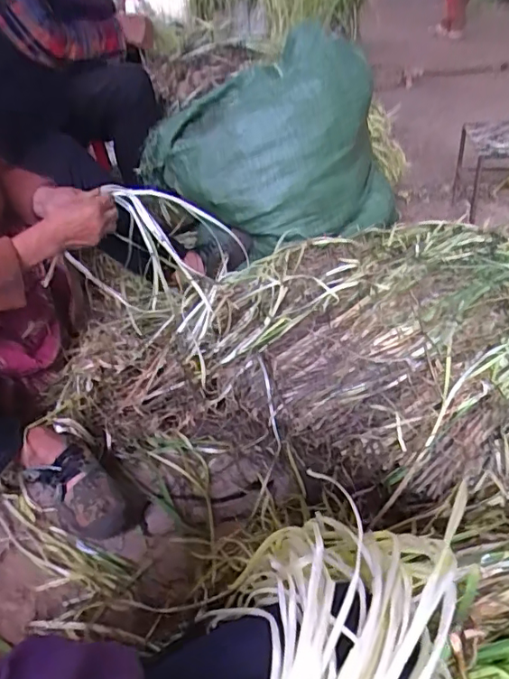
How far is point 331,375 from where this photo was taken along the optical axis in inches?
31.79

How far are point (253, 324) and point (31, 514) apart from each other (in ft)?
1.551

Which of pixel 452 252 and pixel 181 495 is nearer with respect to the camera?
pixel 181 495

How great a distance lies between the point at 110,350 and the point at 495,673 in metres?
0.763

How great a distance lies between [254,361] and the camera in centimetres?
86.5

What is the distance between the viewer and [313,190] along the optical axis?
3.622 ft

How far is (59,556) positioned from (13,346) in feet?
1.225

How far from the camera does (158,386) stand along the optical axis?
0.921 meters

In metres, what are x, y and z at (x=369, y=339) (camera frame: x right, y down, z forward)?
(0.176, 0.001, 0.819)

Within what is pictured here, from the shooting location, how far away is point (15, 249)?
0.777 meters

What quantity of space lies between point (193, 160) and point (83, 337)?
41.8 centimetres

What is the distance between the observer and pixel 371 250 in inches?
42.68

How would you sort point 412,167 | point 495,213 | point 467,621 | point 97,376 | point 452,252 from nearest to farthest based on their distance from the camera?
point 467,621, point 97,376, point 452,252, point 495,213, point 412,167

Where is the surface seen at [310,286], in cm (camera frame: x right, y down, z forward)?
(10.4, -9.8, 99.8)

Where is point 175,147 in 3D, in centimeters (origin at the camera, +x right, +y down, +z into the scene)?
(-15.1, -36.6, 102.0)

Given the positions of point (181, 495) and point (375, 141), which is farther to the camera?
point (375, 141)

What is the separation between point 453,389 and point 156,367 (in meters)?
0.488

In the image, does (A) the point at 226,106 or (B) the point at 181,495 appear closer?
(B) the point at 181,495

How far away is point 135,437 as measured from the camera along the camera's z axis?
34.98 inches

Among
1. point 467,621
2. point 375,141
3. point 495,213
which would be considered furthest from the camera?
point 375,141

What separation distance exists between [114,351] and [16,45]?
2.627ft

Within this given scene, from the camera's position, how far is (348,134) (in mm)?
1133

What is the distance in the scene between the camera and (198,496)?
81.9 centimetres
